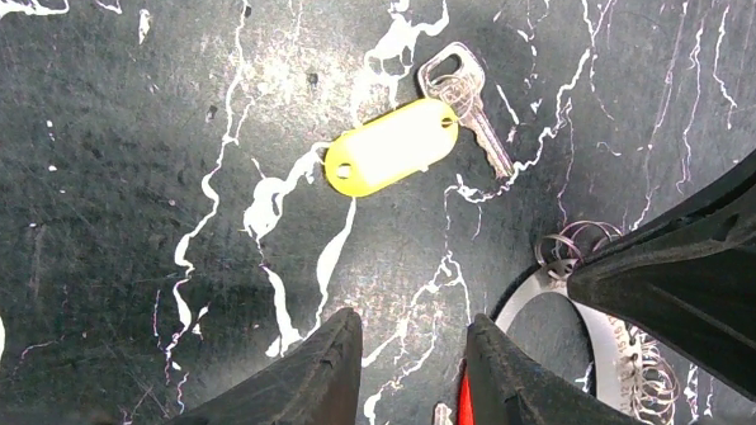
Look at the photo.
The length of the yellow tag is about 50 millimeters.
The width of the yellow tag is 21 millimeters.
The camera is separated from the yellow tag by 187 millimeters.
